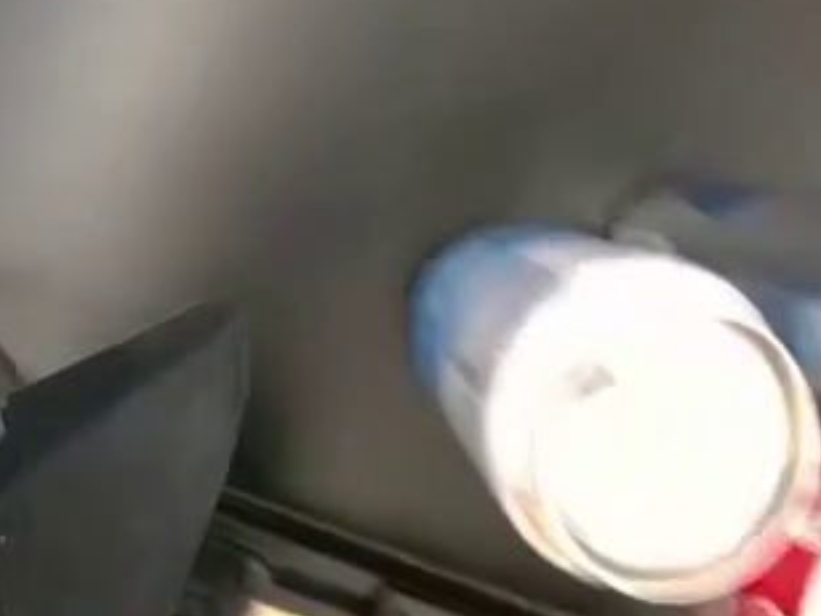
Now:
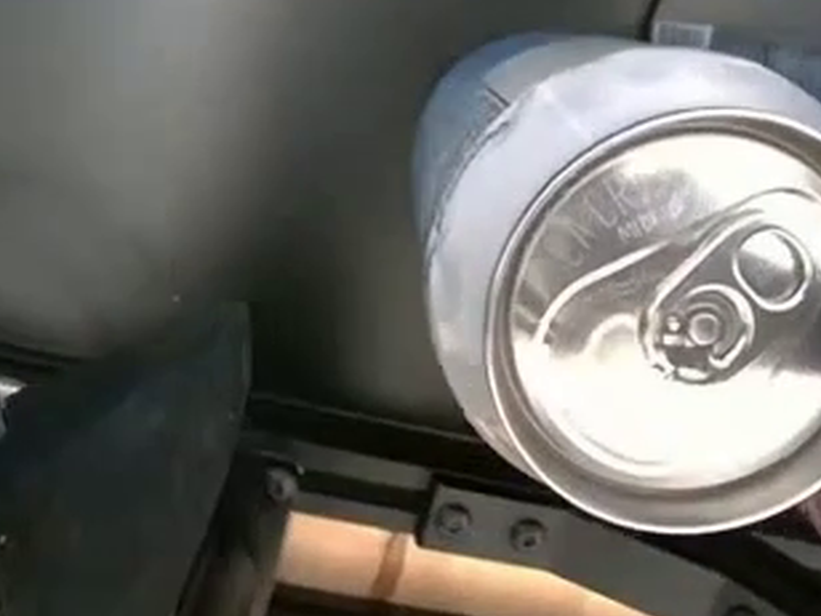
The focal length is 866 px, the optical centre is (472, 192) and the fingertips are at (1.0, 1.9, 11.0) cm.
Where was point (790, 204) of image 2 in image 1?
[743, 379]
